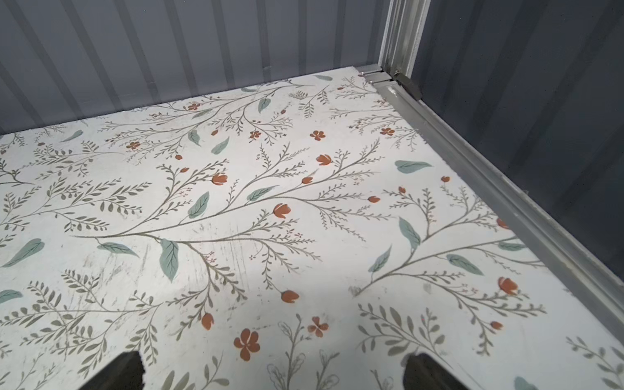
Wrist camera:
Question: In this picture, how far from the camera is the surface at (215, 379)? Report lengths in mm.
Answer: 152

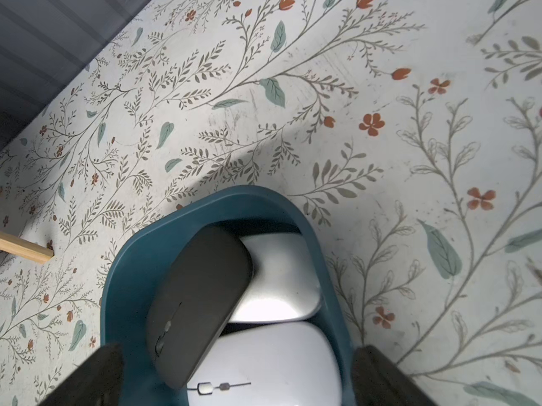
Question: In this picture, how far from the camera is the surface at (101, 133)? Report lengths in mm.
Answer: 351

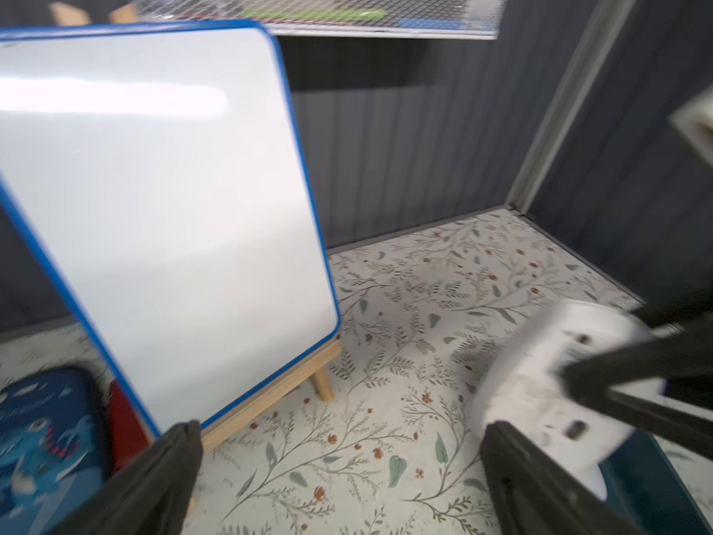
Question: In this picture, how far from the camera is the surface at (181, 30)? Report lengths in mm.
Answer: 209

